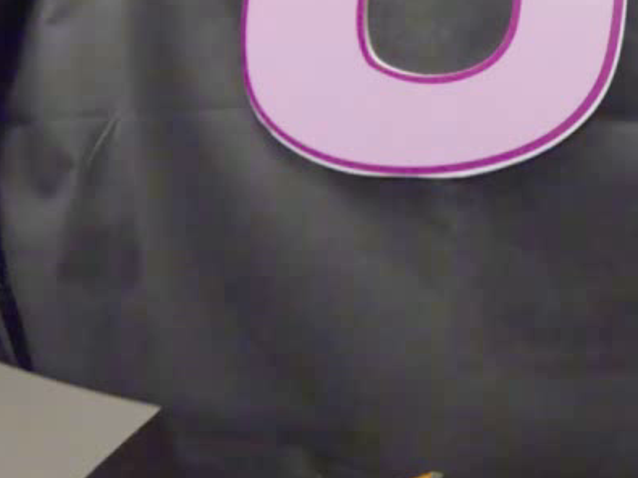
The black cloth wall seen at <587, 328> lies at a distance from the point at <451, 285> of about 10.1 centimeters.
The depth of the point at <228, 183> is 42.6 centimeters.
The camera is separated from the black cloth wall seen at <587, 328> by 31.8 centimeters.
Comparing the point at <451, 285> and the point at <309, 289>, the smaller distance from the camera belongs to the point at <451, 285>.
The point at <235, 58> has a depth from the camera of 39.1 centimeters.
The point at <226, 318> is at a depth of 46.8 centimeters.
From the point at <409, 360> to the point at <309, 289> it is 9.9 centimeters.
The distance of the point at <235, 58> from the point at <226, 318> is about 24.1 centimeters.
